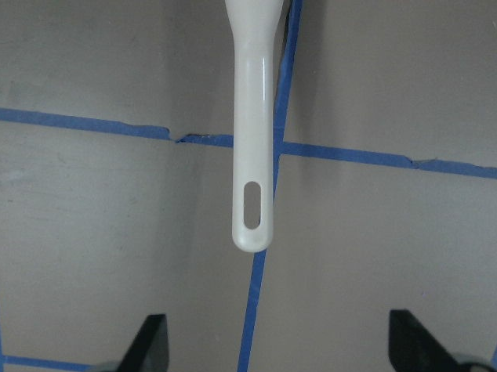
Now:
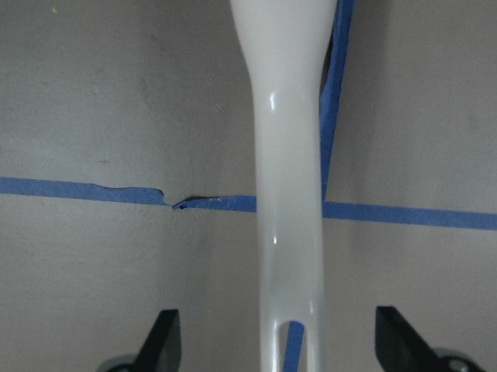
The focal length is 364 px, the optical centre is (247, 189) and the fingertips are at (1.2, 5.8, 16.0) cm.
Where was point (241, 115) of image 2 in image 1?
[227, 76]
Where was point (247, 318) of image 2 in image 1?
[224, 234]
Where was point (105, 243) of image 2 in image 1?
[123, 168]
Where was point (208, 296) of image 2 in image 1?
[197, 214]
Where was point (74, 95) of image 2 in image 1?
[113, 56]
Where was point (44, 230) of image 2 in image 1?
[79, 156]
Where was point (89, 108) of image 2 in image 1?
[123, 66]
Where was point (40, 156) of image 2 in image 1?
[83, 99]
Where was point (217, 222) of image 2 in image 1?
[206, 154]
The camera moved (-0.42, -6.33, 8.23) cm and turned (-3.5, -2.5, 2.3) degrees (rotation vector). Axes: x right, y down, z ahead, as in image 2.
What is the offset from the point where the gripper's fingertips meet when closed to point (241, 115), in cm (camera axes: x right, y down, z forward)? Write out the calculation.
Match in image 1: (227, 76)
Lens distortion: small
Corrected for the turn = (227, 76) rotated by (3.5, 2.5, -2.3) degrees = (238, 52)
Shift in y = 52 - 115 = -63 px
Pixels from centre = 52 - 189 = -137 px
Depth = (focal length * move down - pixels from centre * move ahead) / shift = (364 * (-6.33) - (-137) * 8.23) / (-63) = (-2304.12 - (-1127.51)) / (-63) = -1176.61 / (-63) = 18.7 cm
Right of the camera = (x - centre x) * depth / focal length = (241 - 247) * 18.7 / 364 = -0.3 cm
Down from the camera = (y - centre y) * depth / focal length = (115 - 189) * 18.7 / 364 = -3.8 cm
Offset = (right, down, depth) - fingertips = (-0.3, -3.8, 18.7) - (1.2, 5.8, 16.0) = (-1.5, -9.6, 2.7) cm
Is that point where the fingertips would close? no
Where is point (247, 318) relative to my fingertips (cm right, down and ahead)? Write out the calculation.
Match in image 1: (224, 234)
Lens distortion: small
Corrected for the turn = (224, 234) rotated by (3.5, 2.5, -2.3) degrees = (241, 212)
Shift in y = 212 - 318 = -106 px
Pixels from centre = 212 - 189 = 23 px
Depth = (focal length * move down - pixels from centre * move ahead) / shift = (364 * (-6.33) - 23 * 8.23) / (-106) = (-2304.12 - 189.29) / (-106) = -2493.41 / (-106) = 23.5 cm
Right of the camera = (x - centre x) * depth / focal length = (247 - 247) * 23.5 / 364 = 0.0 cm
Down from the camera = (y - centre y) * depth / focal length = (318 - 189) * 23.5 / 364 = 8.3 cm
Offset = (right, down, depth) - fingertips = (0.0, 8.3, 23.5) - (1.2, 5.8, 16.0) = (-1.2, 2.5, 7.5) cm
Is that point where the fingertips would close? no
